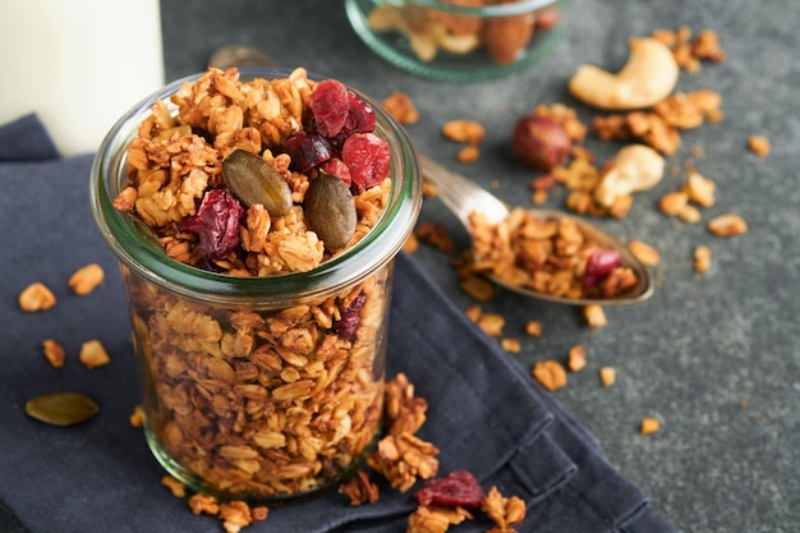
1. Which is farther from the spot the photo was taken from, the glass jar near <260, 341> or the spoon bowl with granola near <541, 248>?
spoon bowl with granola
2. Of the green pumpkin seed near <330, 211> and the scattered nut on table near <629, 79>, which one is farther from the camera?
scattered nut on table
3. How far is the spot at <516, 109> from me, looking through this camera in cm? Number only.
48.9
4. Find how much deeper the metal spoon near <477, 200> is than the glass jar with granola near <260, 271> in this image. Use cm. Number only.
10.9
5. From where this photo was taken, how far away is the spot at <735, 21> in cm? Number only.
52.4
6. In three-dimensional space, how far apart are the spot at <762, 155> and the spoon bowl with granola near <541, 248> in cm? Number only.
8.5
